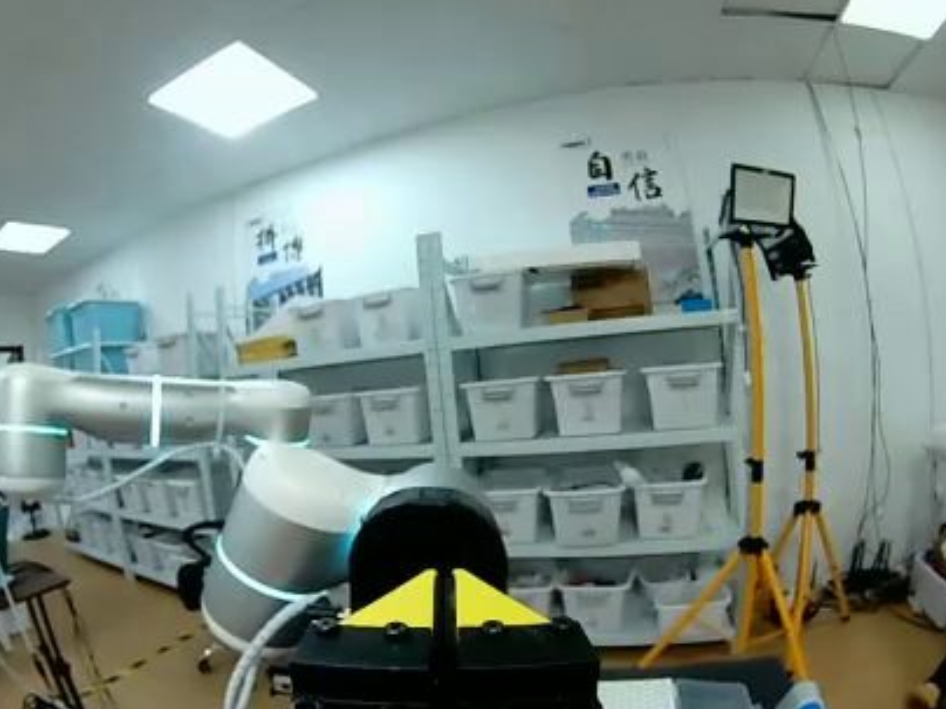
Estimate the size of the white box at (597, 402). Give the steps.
Actual span ≈ 24.2 cm
Opposite edges: (556, 402), (621, 402)
Span in the image = 621 - 556 = 65 px
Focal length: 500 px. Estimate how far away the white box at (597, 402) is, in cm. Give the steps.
Depth = focal length * actual span / span in the image = 500 * 24.2 / 65 = 186.2 cm
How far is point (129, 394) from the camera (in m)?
0.579
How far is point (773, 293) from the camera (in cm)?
186.2
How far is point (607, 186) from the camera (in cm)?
213.8
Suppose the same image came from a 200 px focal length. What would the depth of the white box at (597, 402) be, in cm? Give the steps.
Depth = focal length * actual span / span in the image = 200 * 24.2 / 65 = 74.5 cm
